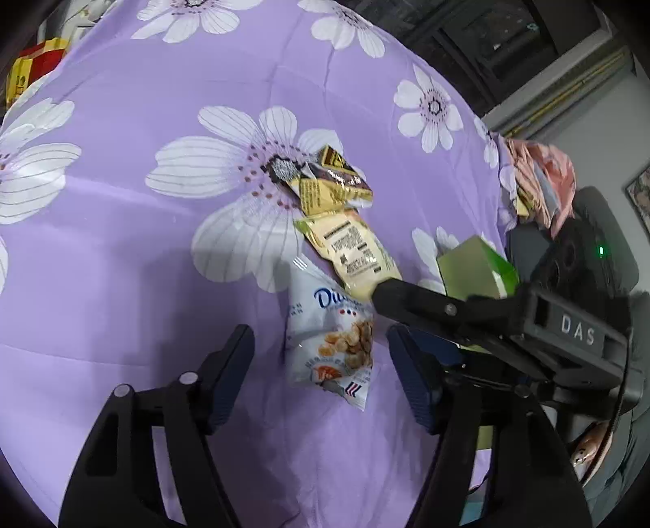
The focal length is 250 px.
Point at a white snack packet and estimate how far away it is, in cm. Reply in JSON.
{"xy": [328, 325], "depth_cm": 13.0}
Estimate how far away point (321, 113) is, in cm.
33.7
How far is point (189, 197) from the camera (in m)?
0.16
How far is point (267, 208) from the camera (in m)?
0.20
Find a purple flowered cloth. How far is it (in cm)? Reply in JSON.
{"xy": [147, 232], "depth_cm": 12.8}
